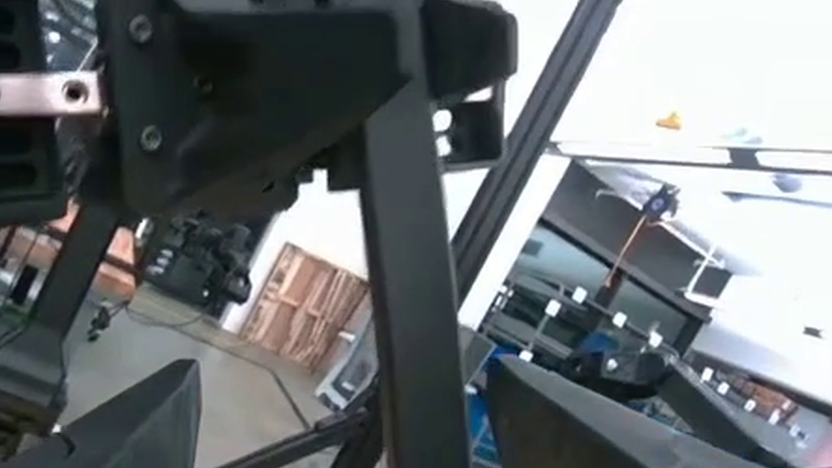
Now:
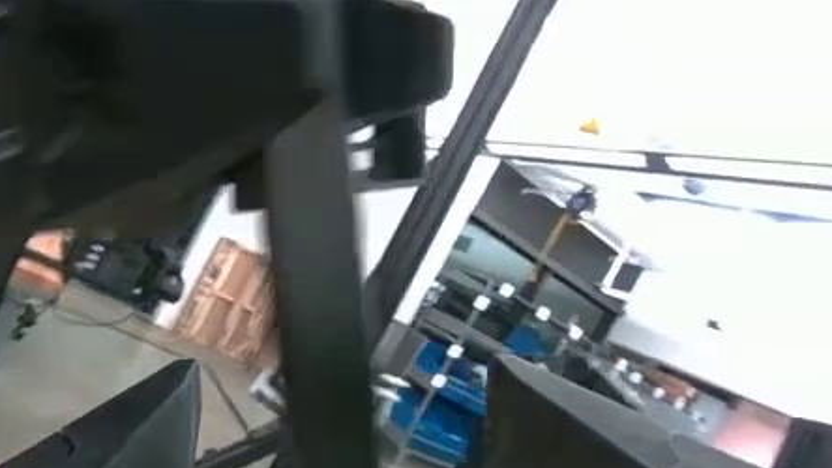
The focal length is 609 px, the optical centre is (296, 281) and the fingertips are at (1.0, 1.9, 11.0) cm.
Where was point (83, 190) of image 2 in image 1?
[212, 169]
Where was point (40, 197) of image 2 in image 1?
[178, 177]
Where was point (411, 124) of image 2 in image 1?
[491, 106]
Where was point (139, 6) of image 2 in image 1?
[261, 22]
